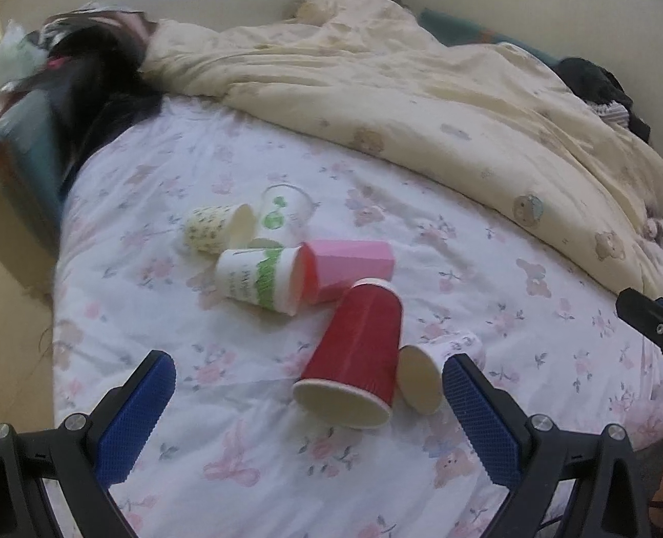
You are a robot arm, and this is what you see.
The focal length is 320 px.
closer: the surface at (307, 350) or the floral bed sheet at (254, 473): the floral bed sheet at (254, 473)
camera-to-surface at (336, 109) distance: 51.5 centimetres
camera-to-surface at (159, 346) distance: 29.4 centimetres
depth at the surface at (108, 44): 61.5 centimetres
dist the floral bed sheet at (254, 473) to the surface at (499, 265): 38.3 centimetres
direct distance the surface at (307, 350)–the surface at (336, 109): 42.1 centimetres
